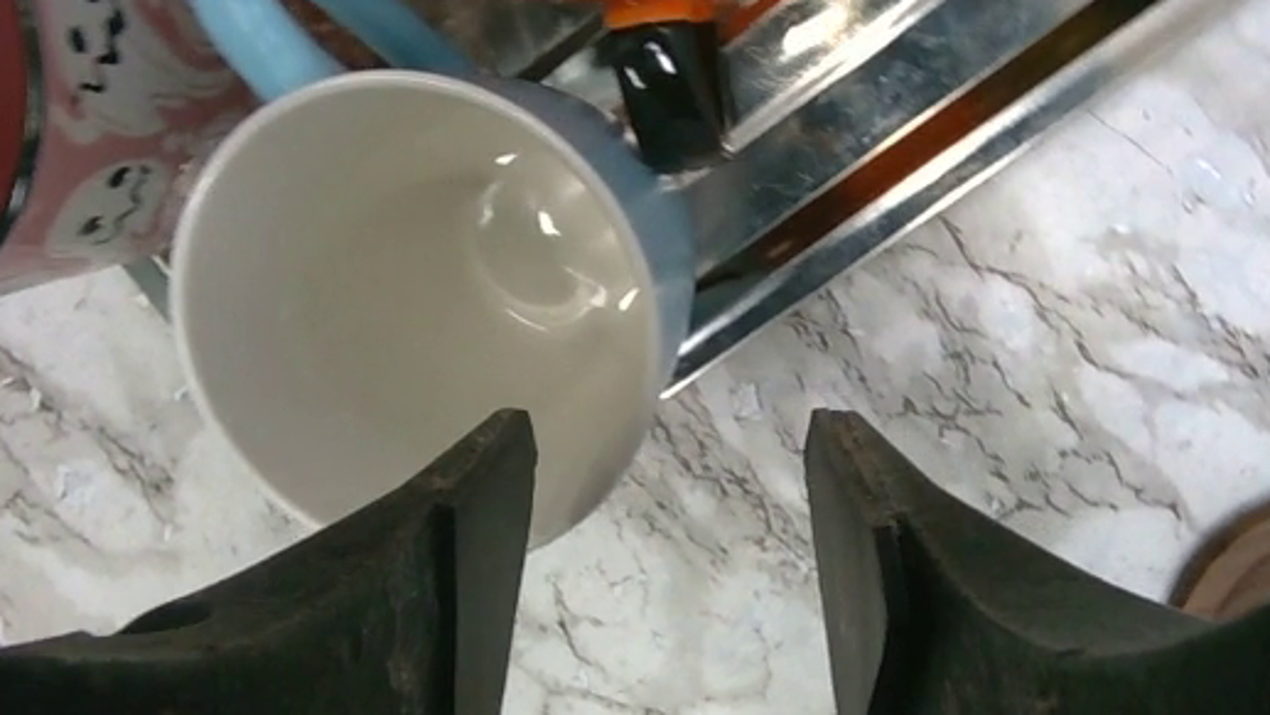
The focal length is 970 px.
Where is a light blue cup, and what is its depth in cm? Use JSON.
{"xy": [423, 246], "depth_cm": 22.4}
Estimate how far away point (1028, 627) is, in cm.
6.6
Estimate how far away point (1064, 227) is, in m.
0.24
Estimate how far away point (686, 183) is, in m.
0.25
